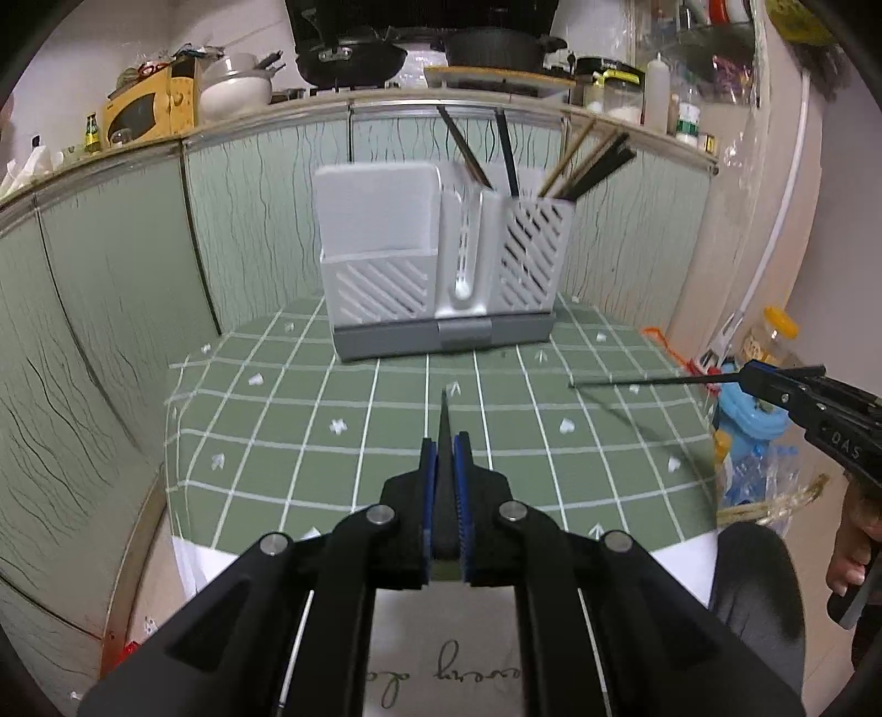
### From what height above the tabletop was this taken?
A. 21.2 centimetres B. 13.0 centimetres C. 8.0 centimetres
A

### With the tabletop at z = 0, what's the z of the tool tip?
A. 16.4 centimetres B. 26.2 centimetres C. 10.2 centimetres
C

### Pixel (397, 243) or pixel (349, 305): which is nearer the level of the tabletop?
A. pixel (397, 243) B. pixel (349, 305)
B

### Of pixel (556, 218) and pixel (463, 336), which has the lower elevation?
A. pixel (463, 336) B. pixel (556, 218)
A

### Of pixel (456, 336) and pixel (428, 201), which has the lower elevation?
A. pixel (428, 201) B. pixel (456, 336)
B

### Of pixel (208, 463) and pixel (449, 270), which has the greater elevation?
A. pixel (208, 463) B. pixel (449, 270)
B

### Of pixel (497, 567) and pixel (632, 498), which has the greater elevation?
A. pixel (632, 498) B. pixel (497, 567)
B

